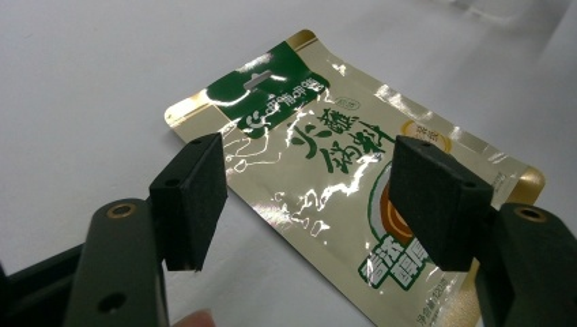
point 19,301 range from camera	0.060m.
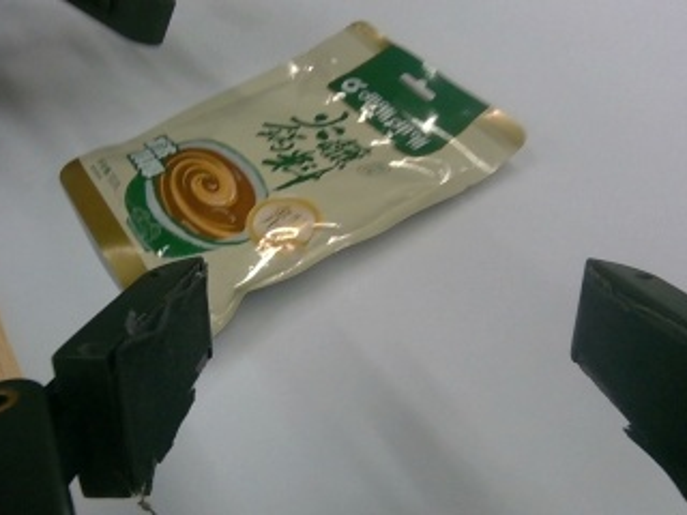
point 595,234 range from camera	0.202m.
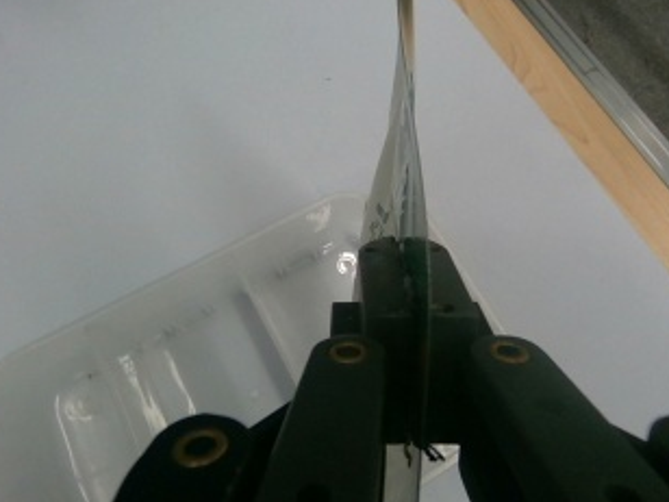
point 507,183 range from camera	0.328m.
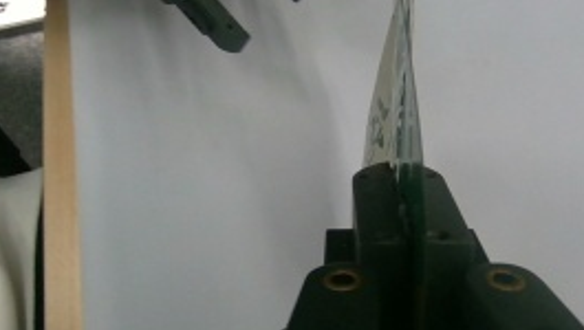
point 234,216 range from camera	0.306m.
